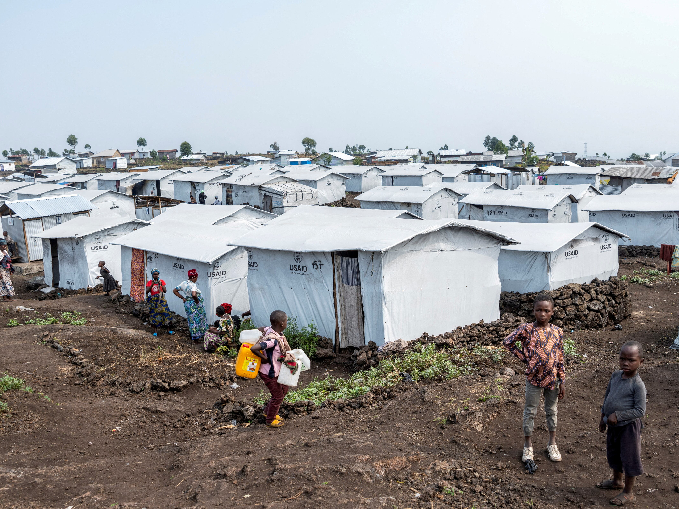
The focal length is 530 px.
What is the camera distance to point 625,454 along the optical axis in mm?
4376

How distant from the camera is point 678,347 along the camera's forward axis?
9453mm

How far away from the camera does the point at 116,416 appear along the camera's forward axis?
7.42 metres

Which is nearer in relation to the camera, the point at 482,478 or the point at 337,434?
the point at 482,478

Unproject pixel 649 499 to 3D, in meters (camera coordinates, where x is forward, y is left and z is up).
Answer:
(4.43, -2.58, -2.04)

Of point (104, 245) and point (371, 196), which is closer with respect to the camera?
point (104, 245)

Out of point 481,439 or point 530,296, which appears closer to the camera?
point 481,439

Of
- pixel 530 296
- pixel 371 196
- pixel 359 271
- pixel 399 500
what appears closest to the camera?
pixel 399 500

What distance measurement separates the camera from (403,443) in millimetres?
5582

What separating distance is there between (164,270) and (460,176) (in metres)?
35.4

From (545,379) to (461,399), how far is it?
5.83 ft

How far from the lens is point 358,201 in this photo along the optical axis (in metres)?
39.0

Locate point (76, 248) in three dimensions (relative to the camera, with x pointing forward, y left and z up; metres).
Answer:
(18.04, 8.86, 0.21)

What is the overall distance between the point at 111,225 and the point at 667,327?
53.6ft

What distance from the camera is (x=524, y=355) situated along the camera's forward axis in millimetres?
5110

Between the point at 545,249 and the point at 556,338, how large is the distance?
26.3 feet

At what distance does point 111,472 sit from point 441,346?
574cm

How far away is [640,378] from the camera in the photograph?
5605mm

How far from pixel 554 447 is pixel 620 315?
27.7 feet

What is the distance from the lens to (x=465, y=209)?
28.1 meters

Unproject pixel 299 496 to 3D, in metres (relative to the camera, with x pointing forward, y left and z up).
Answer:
(4.54, 0.34, -2.05)

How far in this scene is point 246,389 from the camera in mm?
9011

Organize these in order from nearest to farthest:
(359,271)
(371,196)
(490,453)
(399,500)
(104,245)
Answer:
(399,500) → (490,453) → (359,271) → (104,245) → (371,196)
